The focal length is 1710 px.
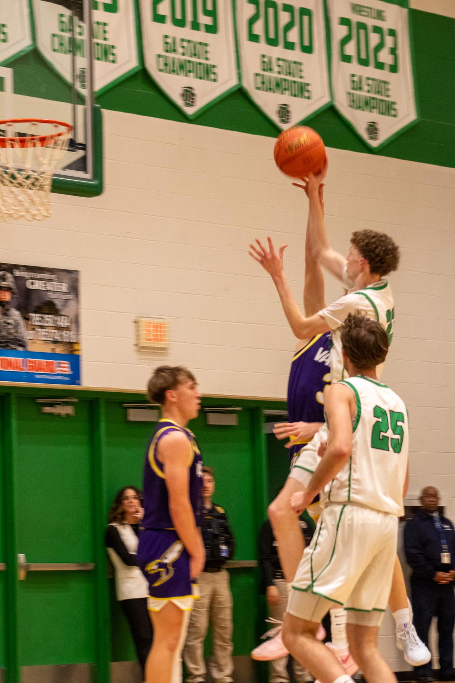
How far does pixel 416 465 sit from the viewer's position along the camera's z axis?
1936cm

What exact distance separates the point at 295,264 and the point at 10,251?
3.96 m

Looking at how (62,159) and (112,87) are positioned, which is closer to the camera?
(62,159)

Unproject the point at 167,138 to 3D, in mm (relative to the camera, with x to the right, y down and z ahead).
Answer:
(-624, -2112, 17859)

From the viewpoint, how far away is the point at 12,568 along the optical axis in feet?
49.4

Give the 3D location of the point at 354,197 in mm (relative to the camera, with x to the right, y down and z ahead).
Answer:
(1471, -1666, 19781)

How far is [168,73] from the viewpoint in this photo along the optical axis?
17.8 meters

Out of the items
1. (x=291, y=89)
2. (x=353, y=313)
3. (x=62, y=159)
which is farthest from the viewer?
(x=291, y=89)

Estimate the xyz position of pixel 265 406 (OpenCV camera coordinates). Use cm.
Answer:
(39, 68, 1794)

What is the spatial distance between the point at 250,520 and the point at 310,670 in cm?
996

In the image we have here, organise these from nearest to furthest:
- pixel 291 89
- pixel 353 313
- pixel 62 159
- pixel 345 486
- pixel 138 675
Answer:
1. pixel 345 486
2. pixel 353 313
3. pixel 62 159
4. pixel 138 675
5. pixel 291 89

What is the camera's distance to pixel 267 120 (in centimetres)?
1897

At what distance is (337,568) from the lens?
7.61 meters

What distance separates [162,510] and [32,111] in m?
4.33

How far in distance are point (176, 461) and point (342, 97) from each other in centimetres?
1136

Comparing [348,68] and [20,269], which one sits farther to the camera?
[348,68]

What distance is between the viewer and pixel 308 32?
19.5 m

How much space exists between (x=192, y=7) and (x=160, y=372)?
904 centimetres

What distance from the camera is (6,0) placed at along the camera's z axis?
12.6 m

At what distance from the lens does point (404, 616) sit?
9.36m

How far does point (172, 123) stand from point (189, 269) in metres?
1.57

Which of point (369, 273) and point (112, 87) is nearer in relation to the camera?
point (369, 273)

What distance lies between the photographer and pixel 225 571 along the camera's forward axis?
16.4 meters
